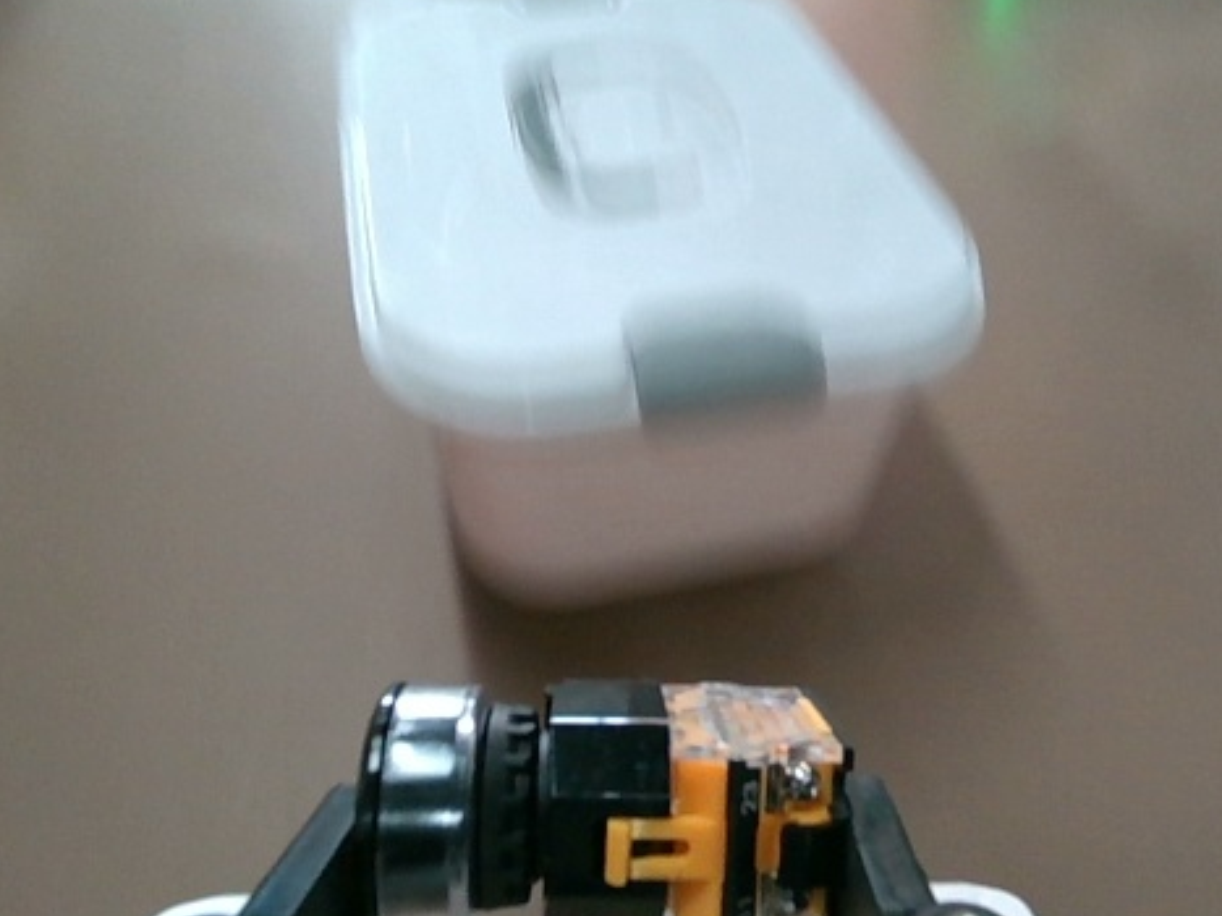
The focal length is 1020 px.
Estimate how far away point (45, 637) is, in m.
0.437
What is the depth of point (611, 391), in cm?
34.5
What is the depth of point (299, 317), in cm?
60.1
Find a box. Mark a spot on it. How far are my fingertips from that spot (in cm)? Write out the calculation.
Where the fingertips would meet: pixel (609, 821), depth ≈ 16.4 cm
Box: pixel (660, 281), depth ≈ 39.2 cm
Ahead = object depth − fingertip depth = 39.2 − 16.4 = 22.8 cm
Right of the fingertips ≈ 0.6 cm
Down from the fingertips ≈ -12.3 cm
Total distance = √(ahead² + right² + down²) = √(22.8² + 0.6² + (-12.3)²) = 25.9 cm
